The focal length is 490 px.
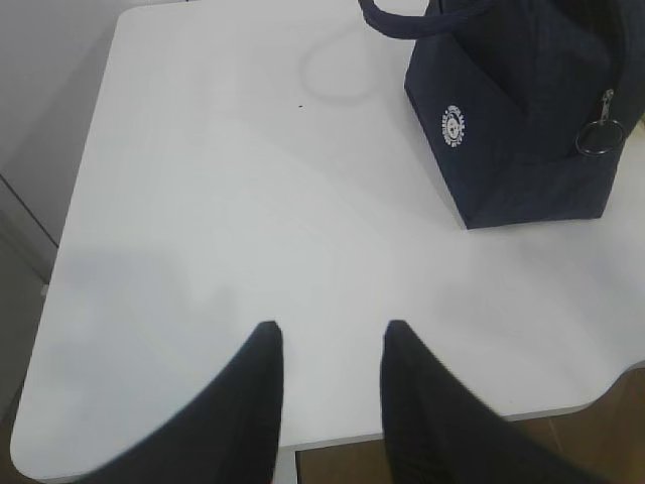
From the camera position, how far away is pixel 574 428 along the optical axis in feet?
1.005

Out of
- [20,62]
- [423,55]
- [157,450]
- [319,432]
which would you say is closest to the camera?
[157,450]

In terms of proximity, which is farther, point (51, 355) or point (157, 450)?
point (51, 355)

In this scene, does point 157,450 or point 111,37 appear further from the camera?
point 111,37

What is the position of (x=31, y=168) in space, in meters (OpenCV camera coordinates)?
(-0.344, -0.067, 0.593)

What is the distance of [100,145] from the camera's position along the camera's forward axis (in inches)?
16.32

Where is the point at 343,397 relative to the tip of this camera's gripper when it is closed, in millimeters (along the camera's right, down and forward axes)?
(9, 59, 152)

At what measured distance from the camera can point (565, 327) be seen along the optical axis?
0.292m

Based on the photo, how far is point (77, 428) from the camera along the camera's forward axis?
0.884ft

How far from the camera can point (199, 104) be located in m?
0.443

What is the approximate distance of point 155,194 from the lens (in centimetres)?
37.6

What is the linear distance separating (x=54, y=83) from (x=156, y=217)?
11.22 inches

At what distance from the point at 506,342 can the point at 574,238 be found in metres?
0.096

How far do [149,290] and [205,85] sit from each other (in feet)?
0.727

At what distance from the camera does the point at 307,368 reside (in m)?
0.283

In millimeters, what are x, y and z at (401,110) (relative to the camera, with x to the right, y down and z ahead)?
(68, -99, 425)

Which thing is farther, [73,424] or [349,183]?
[349,183]

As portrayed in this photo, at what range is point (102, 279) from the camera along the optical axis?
0.329 m

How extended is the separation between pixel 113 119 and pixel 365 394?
32.2 centimetres

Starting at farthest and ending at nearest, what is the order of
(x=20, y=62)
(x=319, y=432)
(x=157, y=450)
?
(x=20, y=62)
(x=319, y=432)
(x=157, y=450)

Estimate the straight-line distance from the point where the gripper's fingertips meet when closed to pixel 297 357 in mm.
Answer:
174

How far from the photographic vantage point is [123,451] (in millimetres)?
261

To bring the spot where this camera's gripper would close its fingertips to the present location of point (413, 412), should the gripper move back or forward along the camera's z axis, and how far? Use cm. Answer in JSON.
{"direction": "back", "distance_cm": 3.5}

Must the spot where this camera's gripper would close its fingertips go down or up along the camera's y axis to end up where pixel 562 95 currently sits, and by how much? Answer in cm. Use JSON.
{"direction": "up", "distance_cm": 9.9}

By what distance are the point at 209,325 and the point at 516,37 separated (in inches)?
9.17

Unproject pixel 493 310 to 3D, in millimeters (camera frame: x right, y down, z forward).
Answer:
(103, 51, 301)

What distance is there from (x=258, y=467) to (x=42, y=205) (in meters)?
0.652
